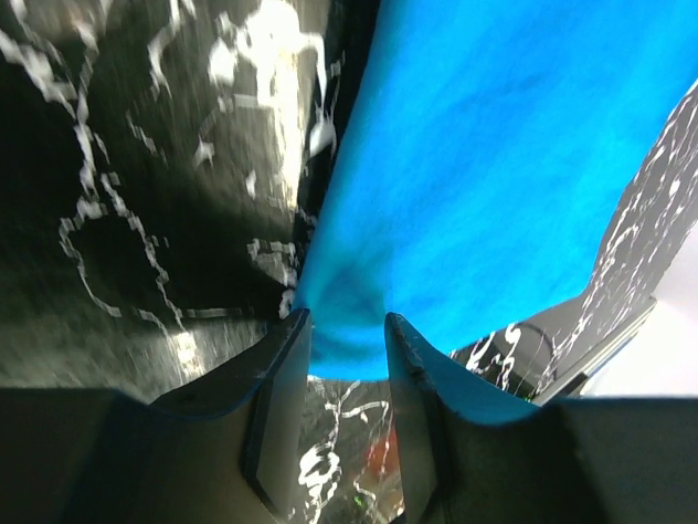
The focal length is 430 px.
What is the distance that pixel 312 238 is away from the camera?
0.137 metres

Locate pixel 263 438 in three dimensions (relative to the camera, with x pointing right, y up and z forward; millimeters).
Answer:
(-16, -33, 81)

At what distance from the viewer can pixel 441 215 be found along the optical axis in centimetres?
15.6

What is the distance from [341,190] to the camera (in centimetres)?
12.8

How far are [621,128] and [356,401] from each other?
0.612 feet

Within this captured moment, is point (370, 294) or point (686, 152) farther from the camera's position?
point (686, 152)

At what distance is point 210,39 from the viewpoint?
0.297 ft

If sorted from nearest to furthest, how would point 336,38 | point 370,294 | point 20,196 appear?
point 20,196 < point 336,38 < point 370,294

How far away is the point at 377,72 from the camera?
0.113 meters

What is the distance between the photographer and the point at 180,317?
0.122 m

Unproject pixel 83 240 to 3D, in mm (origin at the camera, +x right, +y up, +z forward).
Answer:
(-59, 5, 95)

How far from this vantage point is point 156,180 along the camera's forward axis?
9.9 cm

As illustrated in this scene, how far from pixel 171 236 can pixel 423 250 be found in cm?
8.9

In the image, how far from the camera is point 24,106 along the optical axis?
77 millimetres

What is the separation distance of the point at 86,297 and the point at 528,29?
0.491 feet

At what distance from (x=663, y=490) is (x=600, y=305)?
0.479 metres

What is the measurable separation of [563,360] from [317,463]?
352mm

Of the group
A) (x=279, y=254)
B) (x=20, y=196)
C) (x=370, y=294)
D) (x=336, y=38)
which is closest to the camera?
(x=20, y=196)

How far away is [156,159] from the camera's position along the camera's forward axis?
96 mm

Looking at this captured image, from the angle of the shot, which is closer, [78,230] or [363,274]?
[78,230]

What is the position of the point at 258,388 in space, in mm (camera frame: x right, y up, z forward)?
(-17, -24, 82)

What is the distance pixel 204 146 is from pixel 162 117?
1.1 cm

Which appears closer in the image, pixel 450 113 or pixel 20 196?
pixel 20 196
